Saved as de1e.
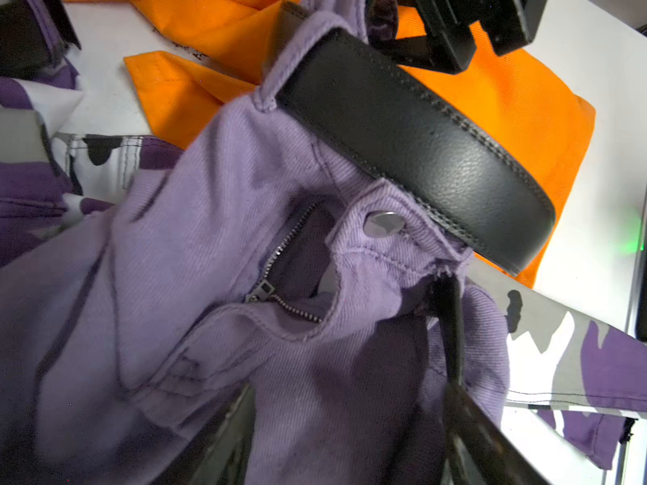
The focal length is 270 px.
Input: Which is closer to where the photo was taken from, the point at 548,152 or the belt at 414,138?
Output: It's the belt at 414,138.
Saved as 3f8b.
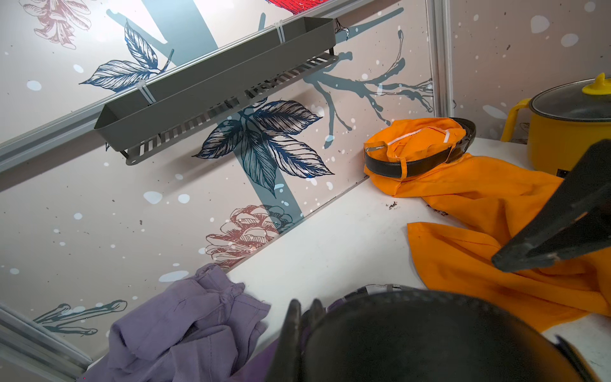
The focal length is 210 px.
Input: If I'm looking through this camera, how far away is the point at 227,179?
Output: 21.4 in or so.
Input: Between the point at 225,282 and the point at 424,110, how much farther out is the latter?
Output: My estimate is 8.2 in.
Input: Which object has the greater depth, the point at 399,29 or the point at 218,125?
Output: The point at 399,29, I'd say.
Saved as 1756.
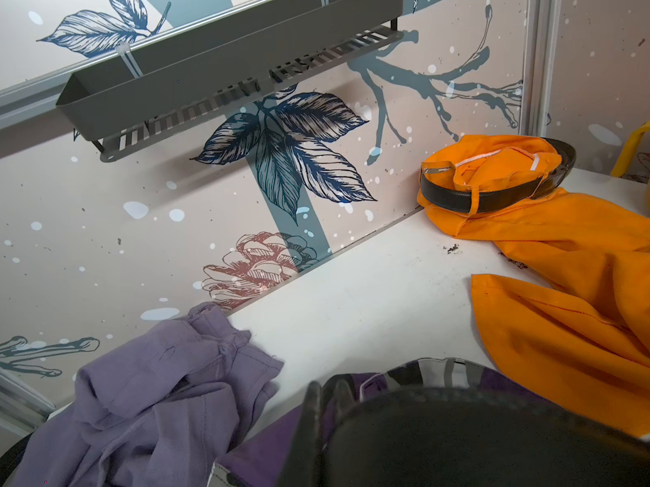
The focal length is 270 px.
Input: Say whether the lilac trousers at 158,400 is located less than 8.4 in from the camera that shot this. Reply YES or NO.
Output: NO
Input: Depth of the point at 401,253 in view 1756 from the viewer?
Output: Somewhere near 21.1 in.
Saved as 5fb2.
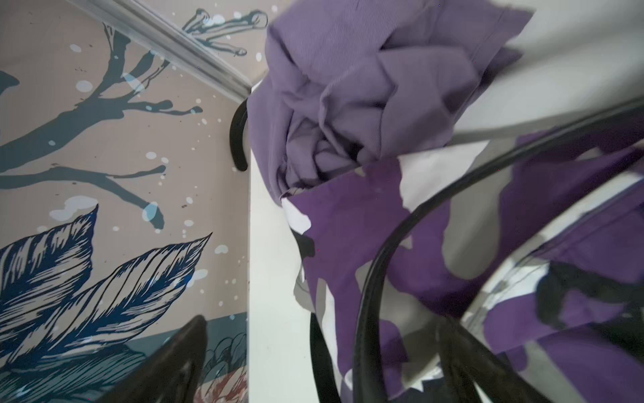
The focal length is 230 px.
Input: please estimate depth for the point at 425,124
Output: Approximately 7.5 in.
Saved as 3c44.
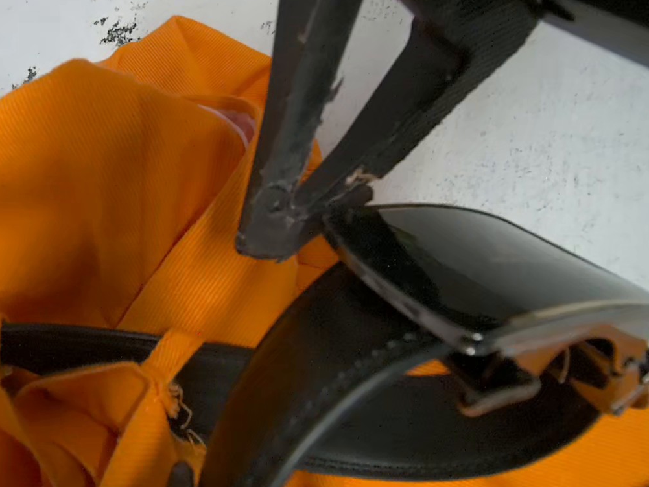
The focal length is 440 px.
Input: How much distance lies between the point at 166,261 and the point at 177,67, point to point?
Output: 4.3 in or so.
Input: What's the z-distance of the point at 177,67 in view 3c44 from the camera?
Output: The point at 177,67 in view 3c44 sits about 8.0 in away.
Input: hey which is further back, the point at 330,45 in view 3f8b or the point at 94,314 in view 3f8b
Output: the point at 94,314 in view 3f8b
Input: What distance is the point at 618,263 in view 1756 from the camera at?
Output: Around 12.0 in.
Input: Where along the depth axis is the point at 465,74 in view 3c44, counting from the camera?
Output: 4.3 in.
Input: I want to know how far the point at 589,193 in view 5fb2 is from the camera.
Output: Roughly 5.4 in.
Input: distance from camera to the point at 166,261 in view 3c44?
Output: The depth is 5.4 in.
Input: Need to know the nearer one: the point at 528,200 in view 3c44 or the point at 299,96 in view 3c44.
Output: Closer: the point at 299,96 in view 3c44
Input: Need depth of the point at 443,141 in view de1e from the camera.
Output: I'd estimate 3.0 in.
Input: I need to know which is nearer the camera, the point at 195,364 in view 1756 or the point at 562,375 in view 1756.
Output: I'd say the point at 562,375 in view 1756.
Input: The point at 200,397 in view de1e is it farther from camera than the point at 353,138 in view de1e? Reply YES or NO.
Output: YES
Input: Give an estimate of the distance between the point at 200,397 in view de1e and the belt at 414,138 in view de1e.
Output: Close to 5.0 in.
